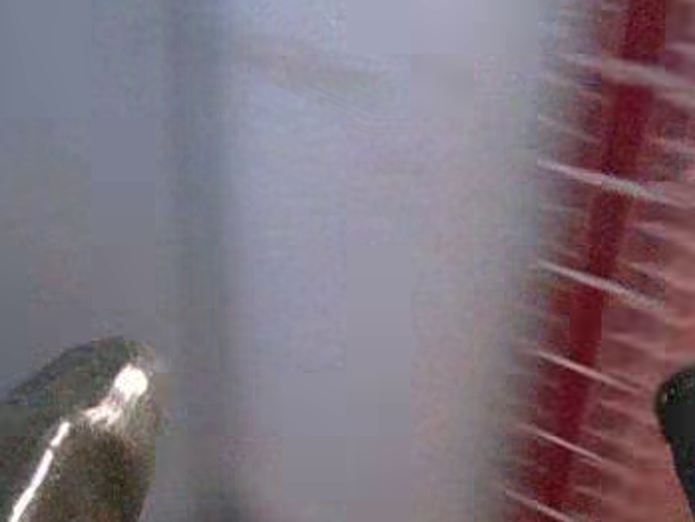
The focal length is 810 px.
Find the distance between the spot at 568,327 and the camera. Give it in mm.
The camera is 484 mm from the spot at 568,327.
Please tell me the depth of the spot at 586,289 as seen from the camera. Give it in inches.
The spot at 586,289 sits about 18 in away.
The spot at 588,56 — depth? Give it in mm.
It's roughly 448 mm from the lens.
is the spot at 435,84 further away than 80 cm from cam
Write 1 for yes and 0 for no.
0
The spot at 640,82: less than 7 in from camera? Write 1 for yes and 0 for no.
0
